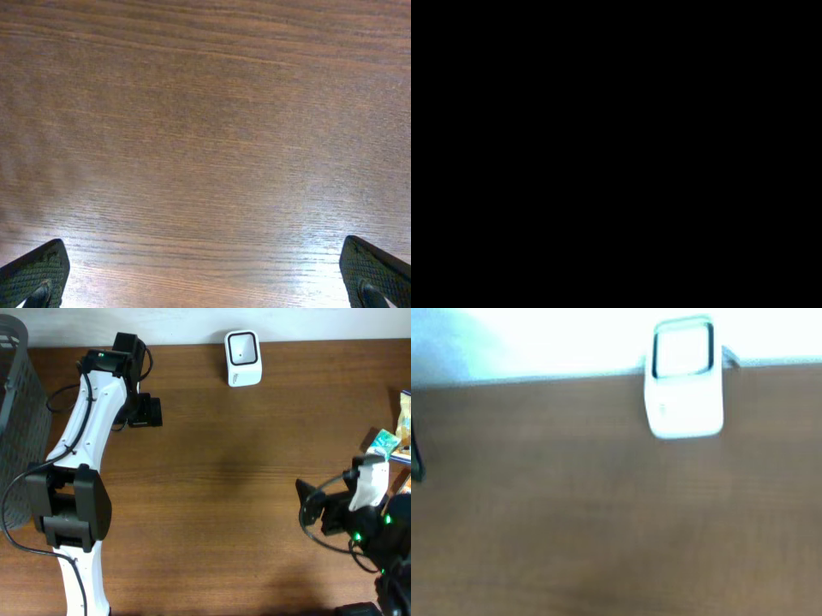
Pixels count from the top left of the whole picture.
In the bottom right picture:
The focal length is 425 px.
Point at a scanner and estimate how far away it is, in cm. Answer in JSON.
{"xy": [684, 377], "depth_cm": 49.0}
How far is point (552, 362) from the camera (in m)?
0.678
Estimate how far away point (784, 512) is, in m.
0.421
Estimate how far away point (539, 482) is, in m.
0.540
